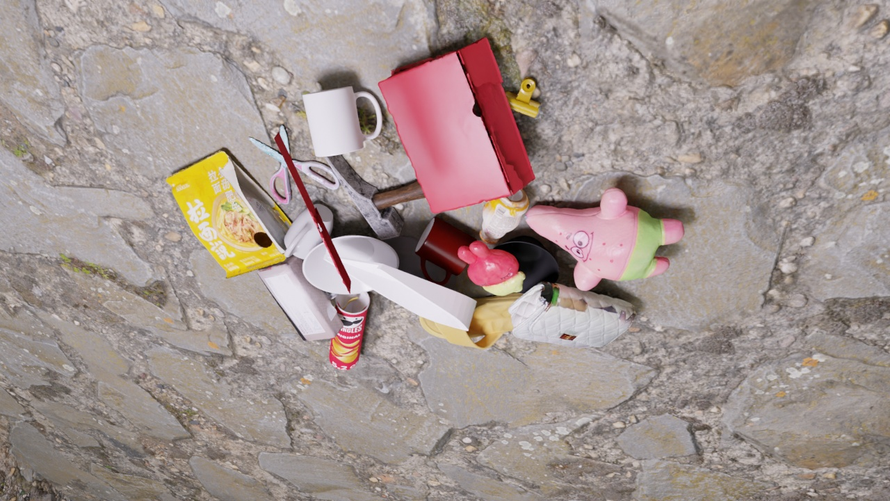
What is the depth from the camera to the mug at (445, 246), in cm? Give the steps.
Edge pixels: (456, 227), (427, 280)
Real span across the line of sight ≈ 10.3 cm
Span in pixels = sqrt((456 - 427)^2 + (280 - 227)^2) = 60 px
Focal length ≈ 640 px
Depth = focal length * real span / span in pixels = 640 * 10.3 / 60 = 109.9 cm
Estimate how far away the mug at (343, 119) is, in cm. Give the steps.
Edge pixels: (308, 126), (382, 113)
Real span across the line of sight ≈ 11.1 cm
Span in pixels = sqrt((382 - 308)^2 + (126 - 113)^2) = 75 px
Depth = focal length * real span / span in pixels = 640 * 11.1 / 75 = 94.7 cm
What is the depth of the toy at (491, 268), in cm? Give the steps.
Edge pixels: (457, 252), (524, 279)
Real span across the line of sight ≈ 11.9 cm
Span in pixels = sqrt((524 - 457)^2 + (279 - 252)^2) = 72 px
Depth = focal length * real span / span in pixels = 640 * 11.9 / 72 = 105.8 cm
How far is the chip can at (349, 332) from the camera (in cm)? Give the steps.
Edge pixels: (353, 294), (345, 370)
Real span across the line of sight ≈ 16.1 cm
Span in pixels = sqrt((353 - 345)^2 + (370 - 294)^2) = 76 px
Depth = focal length * real span / span in pixels = 640 * 16.1 / 76 = 135.6 cm
